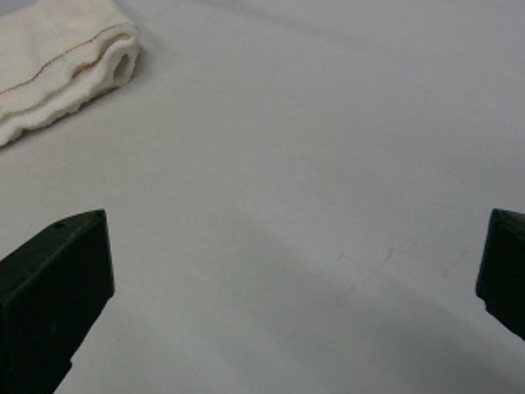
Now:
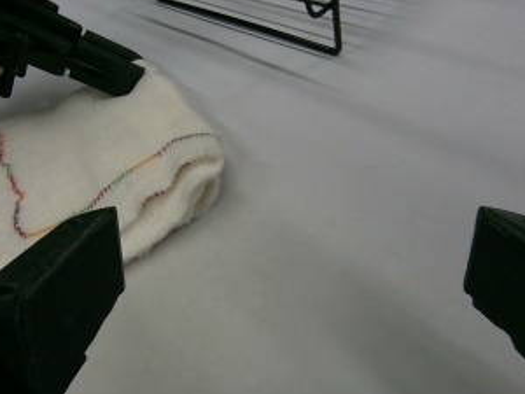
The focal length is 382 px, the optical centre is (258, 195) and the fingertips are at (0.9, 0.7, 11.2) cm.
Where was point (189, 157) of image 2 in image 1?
[111, 38]
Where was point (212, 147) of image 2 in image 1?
[129, 30]
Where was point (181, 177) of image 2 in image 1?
[104, 53]
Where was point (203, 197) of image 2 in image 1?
[121, 67]
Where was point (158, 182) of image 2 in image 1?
[87, 58]
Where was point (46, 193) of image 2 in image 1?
[0, 73]
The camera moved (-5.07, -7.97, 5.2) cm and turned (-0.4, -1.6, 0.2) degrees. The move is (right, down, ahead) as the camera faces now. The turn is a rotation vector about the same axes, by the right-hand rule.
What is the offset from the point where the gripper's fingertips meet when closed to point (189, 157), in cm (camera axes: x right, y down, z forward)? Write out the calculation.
Same point in image 1: (111, 38)
Lens distortion: small
With the camera's turn undone = (111, 38) rotated by (0.4, 1.6, -0.2) degrees = (122, 37)
Parallax in y = 37 − 157 = -120 px
Pixels from centre = 37 − 195 = -158 px
Depth = (focal length × move down − pixels from centre × move ahead) / parallax = (382 × (-7.97) − (-158) × 5.2) / (-120) = (-3044.54 − (-821.6)) / (-120) = -2222.94 / (-120) = 18.5 cm
Right of the camera = (x − centre x) × depth / focal length = (189 − 258) × 18.5 / 382 = -3.3 cm
Down from the camera = (y − centre y) × depth / focal length = (157 − 195) × 18.5 / 382 = -1.8 cm
Offset = (right, down, depth) − fingertips = (-3.3, -1.8, 18.5) − (0.9, 0.7, 11.2) = (-4.2, -2.5, 7.3) cm
Between the fingers? no
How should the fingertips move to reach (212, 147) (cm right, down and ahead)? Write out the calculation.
Same point in image 1: (129, 30)
Lens distortion: small
With the camera's turn undone = (129, 30) rotated by (0.4, 1.6, -0.2) degrees = (140, 29)
Parallax in y = 29 − 147 = -118 px
Pixels from centre = 29 − 195 = -166 px
Depth = (focal length × move down − pixels from centre × move ahead) / parallax = (382 × (-7.97) − (-166) × 5.2) / (-118) = (-3044.54 − (-863.2)) / (-118) = -2181.34 / (-118) = 18.5 cm
Right of the camera = (x − centre x) × depth / focal length = (212 − 258) × 18.5 / 382 = -2.2 cm
Down from the camera = (y − centre y) × depth / focal length = (147 − 195) × 18.5 / 382 = -2.3 cm
Offset = (right, down, depth) − fingertips = (-2.2, -2.3, 18.5) − (0.9, 0.7, 11.2) = (-3.1, -3.0, 7.3) cm
Between the fingers? no
